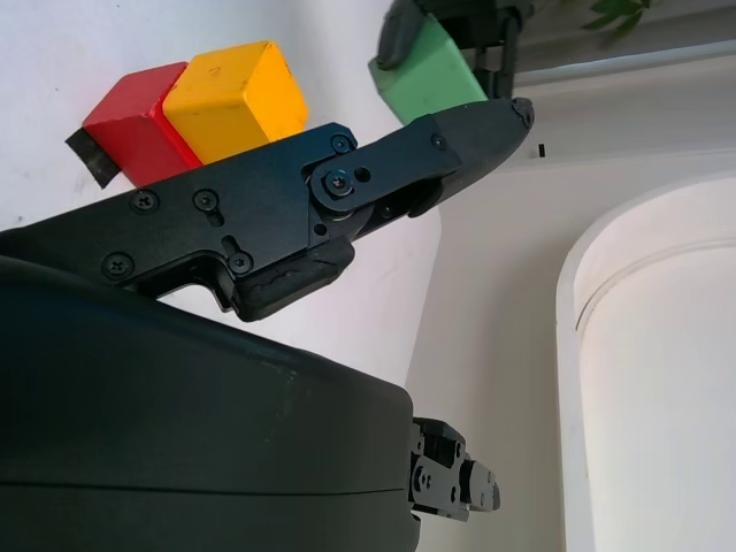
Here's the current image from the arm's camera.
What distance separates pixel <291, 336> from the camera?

0.438 m.

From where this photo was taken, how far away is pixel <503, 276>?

0.872 m.

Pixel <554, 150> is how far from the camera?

1.108 m.

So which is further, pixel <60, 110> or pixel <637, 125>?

Pixel <637, 125>.

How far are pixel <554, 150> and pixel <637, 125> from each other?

0.195 m.

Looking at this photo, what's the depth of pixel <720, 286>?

0.721 m.

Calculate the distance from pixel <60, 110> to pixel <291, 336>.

0.266 m.

